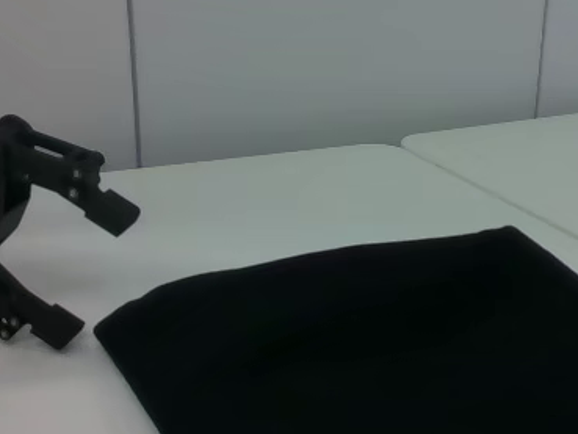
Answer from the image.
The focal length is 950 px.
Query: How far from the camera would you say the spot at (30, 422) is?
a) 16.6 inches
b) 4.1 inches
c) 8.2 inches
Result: a
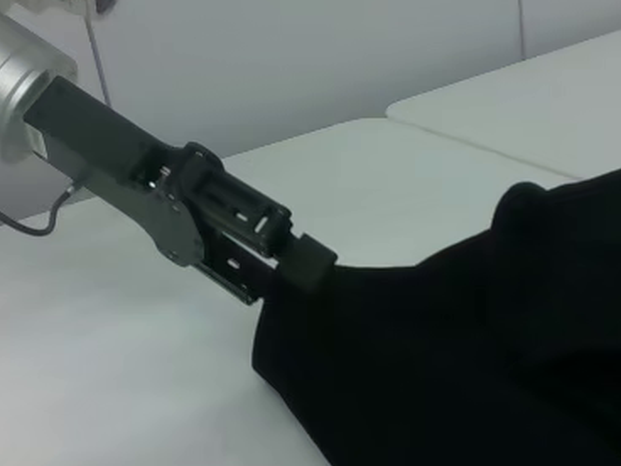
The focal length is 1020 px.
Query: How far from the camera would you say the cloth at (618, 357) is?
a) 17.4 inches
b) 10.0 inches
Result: a
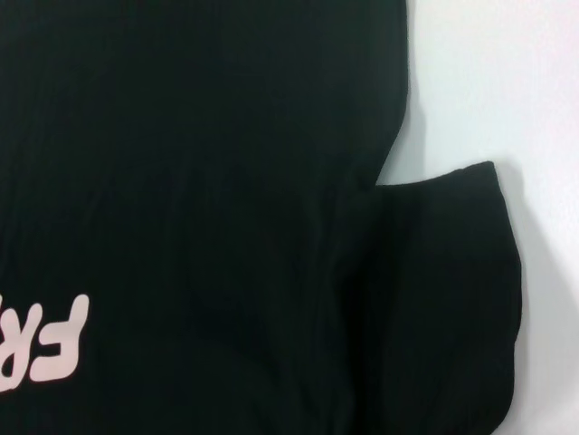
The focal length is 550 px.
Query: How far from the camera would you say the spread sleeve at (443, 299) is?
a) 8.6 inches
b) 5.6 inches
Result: a
